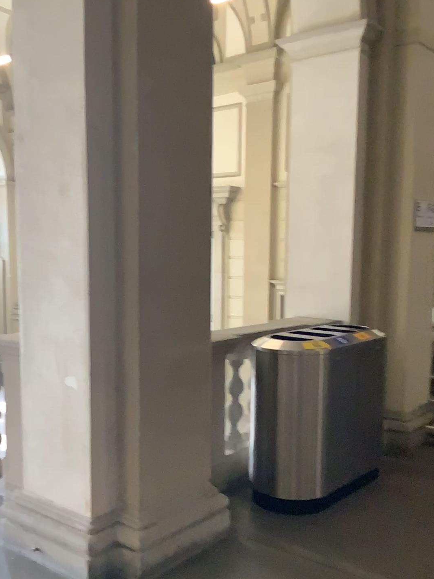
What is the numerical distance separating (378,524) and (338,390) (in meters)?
0.78

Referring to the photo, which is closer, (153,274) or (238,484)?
(153,274)

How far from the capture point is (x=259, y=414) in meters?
4.10

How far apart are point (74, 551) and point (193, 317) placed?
4.13 ft

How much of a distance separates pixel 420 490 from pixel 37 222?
295 centimetres

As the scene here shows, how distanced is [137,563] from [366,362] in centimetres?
193

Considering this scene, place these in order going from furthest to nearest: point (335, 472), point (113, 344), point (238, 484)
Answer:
point (238, 484) > point (335, 472) > point (113, 344)

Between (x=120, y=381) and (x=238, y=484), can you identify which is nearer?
(x=120, y=381)

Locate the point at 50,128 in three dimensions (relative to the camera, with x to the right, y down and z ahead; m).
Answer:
(-0.79, -0.76, 3.05)

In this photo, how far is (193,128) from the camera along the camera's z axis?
3.23 m

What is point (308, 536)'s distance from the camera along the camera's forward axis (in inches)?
138

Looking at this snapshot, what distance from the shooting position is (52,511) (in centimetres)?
317

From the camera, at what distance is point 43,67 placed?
120 inches

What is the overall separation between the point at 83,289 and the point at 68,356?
0.34 metres

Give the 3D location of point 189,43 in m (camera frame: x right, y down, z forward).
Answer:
(-0.13, -1.21, 3.21)

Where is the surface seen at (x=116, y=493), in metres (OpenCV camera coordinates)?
(-0.50, 1.01, 3.15)

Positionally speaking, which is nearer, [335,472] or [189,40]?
[189,40]

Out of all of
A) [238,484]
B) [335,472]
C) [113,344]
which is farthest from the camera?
[238,484]

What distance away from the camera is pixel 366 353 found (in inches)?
161

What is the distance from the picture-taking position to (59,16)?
297 centimetres

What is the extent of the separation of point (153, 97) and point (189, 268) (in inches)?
32.7

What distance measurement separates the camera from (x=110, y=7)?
2995mm

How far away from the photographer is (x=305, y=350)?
146 inches
